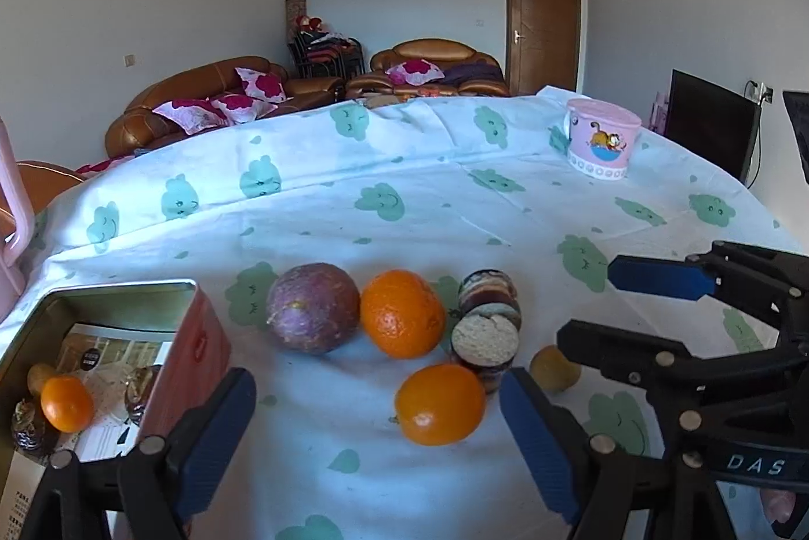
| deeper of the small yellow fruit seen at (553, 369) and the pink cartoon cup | pink cartoon cup |
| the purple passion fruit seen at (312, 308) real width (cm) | 4.6 |
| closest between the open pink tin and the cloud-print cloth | open pink tin |
